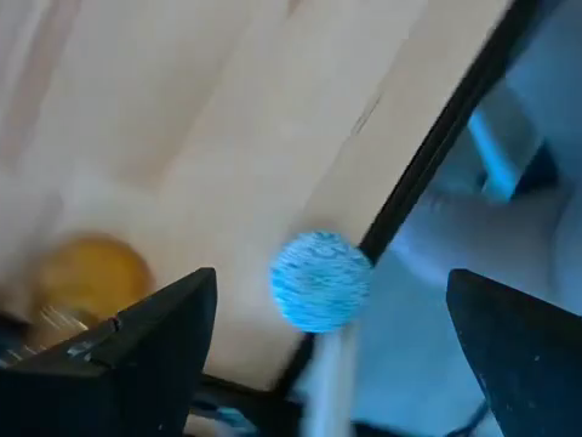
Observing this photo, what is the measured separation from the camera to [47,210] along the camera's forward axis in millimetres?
233

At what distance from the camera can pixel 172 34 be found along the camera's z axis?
0.220 m

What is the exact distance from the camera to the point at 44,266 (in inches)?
9.54

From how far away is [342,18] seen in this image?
0.243 m

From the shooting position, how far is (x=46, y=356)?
0.063m

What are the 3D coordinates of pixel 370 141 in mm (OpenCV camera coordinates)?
(56, -54, 278)

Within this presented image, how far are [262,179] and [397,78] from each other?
11.4 cm

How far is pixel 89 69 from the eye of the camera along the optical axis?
0.214m

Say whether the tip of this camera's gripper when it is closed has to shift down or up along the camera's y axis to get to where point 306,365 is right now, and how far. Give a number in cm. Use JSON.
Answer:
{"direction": "down", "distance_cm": 9.1}

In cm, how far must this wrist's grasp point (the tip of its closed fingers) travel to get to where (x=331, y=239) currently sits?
15.8

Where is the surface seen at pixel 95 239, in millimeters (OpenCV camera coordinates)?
(-120, 13, 241)

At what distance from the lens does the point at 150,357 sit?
0.229ft

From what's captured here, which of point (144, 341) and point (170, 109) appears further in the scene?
point (170, 109)

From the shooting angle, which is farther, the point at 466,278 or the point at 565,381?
the point at 466,278

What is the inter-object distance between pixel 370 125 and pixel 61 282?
21.8cm

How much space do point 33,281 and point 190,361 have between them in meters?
0.207

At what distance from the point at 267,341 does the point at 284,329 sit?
0.054 ft

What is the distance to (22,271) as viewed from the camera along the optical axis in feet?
0.786

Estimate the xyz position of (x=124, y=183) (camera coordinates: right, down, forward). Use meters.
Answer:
(-0.102, -0.021, 0.240)

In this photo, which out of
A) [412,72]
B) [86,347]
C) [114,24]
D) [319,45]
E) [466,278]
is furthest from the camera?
[412,72]

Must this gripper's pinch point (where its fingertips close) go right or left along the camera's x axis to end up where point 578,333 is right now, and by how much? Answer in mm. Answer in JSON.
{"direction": "right", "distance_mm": 39}

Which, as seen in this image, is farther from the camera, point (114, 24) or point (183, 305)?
point (114, 24)

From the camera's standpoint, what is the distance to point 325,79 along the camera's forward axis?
0.253 metres

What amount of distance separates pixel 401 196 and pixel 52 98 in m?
0.233

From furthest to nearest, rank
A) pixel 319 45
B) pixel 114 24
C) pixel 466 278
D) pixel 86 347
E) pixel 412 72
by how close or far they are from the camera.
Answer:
1. pixel 412 72
2. pixel 319 45
3. pixel 114 24
4. pixel 466 278
5. pixel 86 347

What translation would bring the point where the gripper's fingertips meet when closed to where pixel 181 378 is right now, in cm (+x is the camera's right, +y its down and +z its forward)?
(-3.5, 1.4, -2.5)

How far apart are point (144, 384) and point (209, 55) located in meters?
0.204
